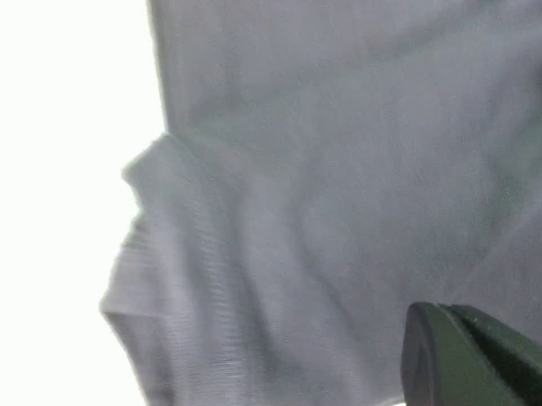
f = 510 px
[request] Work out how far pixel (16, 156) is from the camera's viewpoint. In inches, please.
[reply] About 7.2 in.
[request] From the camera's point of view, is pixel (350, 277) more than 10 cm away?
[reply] Yes.
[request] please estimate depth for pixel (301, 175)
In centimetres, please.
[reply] About 22.3 cm.
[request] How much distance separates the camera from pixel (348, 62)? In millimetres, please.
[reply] About 229 mm.
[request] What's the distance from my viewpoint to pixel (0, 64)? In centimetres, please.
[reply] About 18.1 cm.
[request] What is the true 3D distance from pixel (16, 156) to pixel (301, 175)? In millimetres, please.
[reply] About 113 mm.
